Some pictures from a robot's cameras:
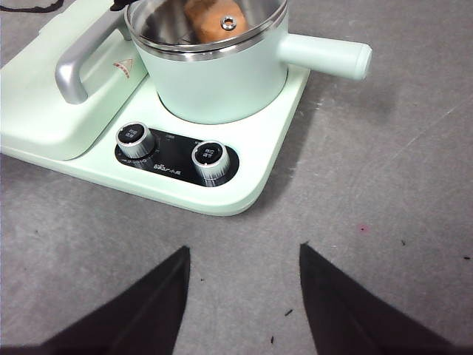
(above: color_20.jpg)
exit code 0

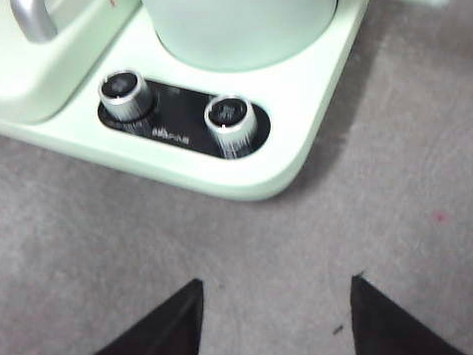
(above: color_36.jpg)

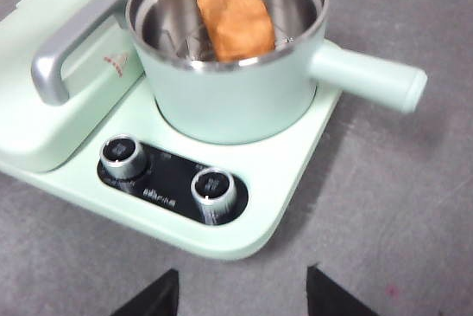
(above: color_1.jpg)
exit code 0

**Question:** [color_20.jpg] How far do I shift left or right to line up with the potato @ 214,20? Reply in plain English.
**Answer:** Approximately 2.7 centimeters to the left.

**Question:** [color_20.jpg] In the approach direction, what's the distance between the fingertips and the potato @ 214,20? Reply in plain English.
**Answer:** 24.4 centimeters.

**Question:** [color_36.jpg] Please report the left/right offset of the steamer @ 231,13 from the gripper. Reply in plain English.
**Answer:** About 2.8 centimeters to the left.

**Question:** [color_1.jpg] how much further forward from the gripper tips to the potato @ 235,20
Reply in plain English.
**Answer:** It's 21.7 centimeters.

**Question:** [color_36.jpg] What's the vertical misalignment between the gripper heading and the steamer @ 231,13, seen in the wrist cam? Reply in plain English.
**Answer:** 7.0 centimeters up in the wrist view.

